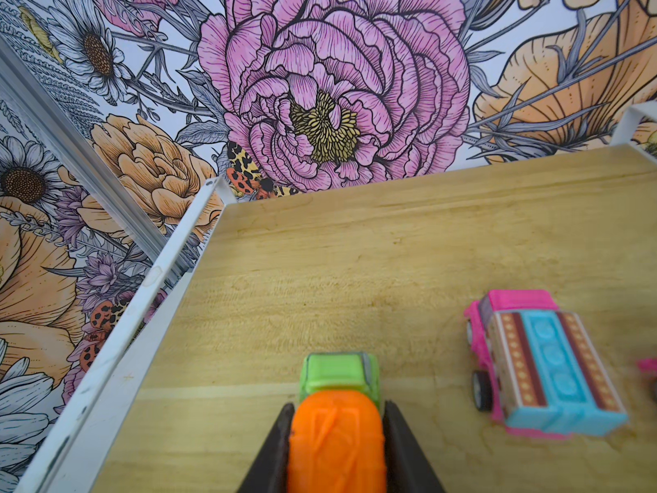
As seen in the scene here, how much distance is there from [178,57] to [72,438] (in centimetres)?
42.7

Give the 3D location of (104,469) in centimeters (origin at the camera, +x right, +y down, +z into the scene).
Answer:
(-9.1, 8.6, 11.2)

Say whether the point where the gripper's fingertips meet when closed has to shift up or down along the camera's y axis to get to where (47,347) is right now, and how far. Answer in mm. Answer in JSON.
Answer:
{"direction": "down", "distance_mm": 119}

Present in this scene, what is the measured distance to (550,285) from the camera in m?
0.122

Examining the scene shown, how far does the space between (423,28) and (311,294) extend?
0.944 ft

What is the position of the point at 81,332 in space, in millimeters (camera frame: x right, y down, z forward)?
(-493, 163, 567)

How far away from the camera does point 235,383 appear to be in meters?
0.125

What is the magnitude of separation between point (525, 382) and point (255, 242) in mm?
162

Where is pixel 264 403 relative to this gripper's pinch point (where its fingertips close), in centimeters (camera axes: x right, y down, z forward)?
(-3.0, 0.7, 2.4)

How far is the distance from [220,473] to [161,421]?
0.038m

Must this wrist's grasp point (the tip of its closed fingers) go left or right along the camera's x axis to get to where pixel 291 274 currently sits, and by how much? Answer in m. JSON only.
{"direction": "left", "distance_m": 0.025}

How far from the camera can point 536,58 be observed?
27.1 cm

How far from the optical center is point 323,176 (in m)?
0.440

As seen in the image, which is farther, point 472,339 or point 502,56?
point 502,56

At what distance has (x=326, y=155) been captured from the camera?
41.4cm

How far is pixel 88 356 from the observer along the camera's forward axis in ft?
1.899

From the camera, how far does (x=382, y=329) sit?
0.414 feet

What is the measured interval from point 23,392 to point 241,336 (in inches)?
24.62

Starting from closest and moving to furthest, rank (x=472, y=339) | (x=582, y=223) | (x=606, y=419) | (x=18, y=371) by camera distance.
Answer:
(x=606, y=419), (x=472, y=339), (x=582, y=223), (x=18, y=371)

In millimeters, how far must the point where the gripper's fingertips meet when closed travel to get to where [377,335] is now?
42

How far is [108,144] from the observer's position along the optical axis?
0.534 m

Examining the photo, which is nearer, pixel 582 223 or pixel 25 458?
pixel 582 223

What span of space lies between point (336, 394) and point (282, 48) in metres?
0.371

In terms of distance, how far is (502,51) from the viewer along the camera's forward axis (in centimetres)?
27.6

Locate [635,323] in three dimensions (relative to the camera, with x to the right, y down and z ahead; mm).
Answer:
(123, 29, 104)

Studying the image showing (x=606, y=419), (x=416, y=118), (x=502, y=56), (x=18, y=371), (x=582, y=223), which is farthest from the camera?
(x=18, y=371)

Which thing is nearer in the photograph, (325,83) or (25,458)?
(325,83)
